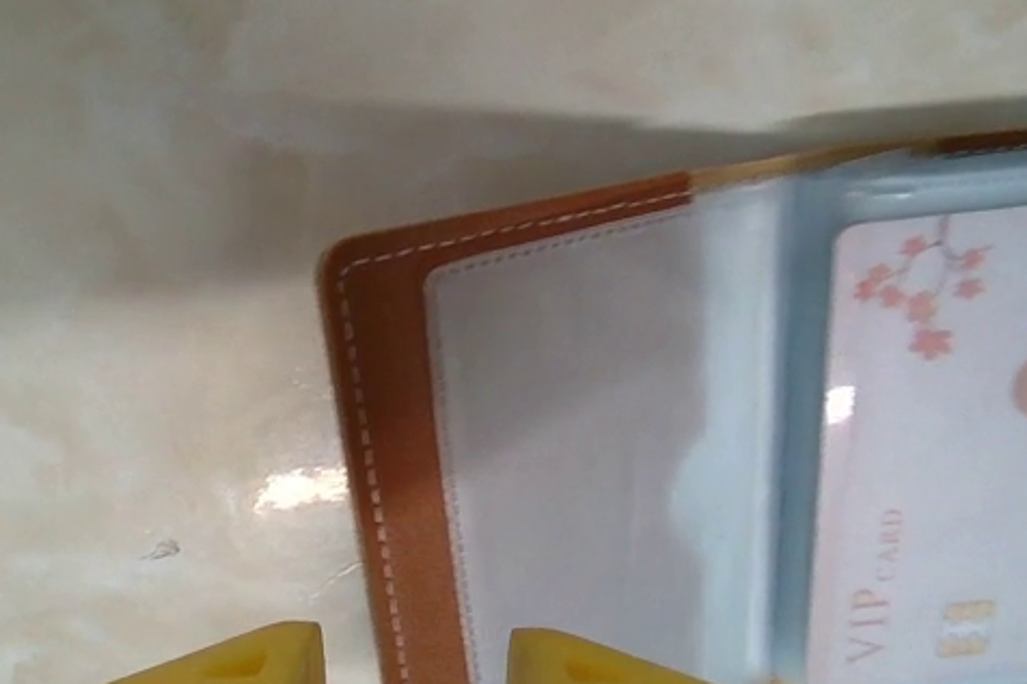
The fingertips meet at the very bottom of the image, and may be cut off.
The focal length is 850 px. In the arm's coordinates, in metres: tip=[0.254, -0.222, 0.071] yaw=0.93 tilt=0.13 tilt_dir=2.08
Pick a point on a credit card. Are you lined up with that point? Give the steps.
Credit card: pixel (976, 458)
Going straight down, the gripper lands at: (401, 470)
Error right in the picture ≈ 0.093 m
Error up in the picture ≈ 0.004 m
Picture right, in the arm's axes = (cos(yaw), sin(yaw)) = (cos(0.93), sin(0.93)) = (0.598, 0.802)
Picture up, in the arm's axes = (-sin(yaw), cos(yaw)) = (-0.802, 0.598)
Move = error right × picture right + error up × picture up = 0.093 × (0.598, 0.802) + 0.004 × (-0.802, 0.598) = (0.052, 0.077) m
Goal = tip + move = (0.254, -0.222) + (0.052, 0.077) = (0.306, -0.145) m
Distance to move = √(0.052² + 0.077²) = 0.093 m
Lined up (within 0.02 m)? 0.093 ≥ 0.02, so no
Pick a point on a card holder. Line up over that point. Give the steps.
Card holder: pixel (378, 480)
Going straight down, the gripper lands at: (401, 470)
Error right in the picture ≈ -0.004 m
Error up in the picture ≈ -0.002 m
Picture right, in the arm's axes = (cos(yaw), sin(yaw)) = (cos(0.93), sin(0.93)) = (0.598, 0.802)
Picture up, in the arm's axes = (-sin(yaw), cos(yaw)) = (-0.802, 0.598)
Move = error right × picture right + error up × picture up = -0.004 × (0.598, 0.802) + (-0.002) × (-0.802, 0.598) = (-0.001, -0.004) m
Goal = tip + move = (0.254, -0.222) + (-0.001, -0.004) = (0.253, -0.226) m
Distance to move = √((-0.001)² + (-0.004)²) = 0.004 m
Lined up before the move (within 0.02 m)? 0.004 < 0.02, so yes
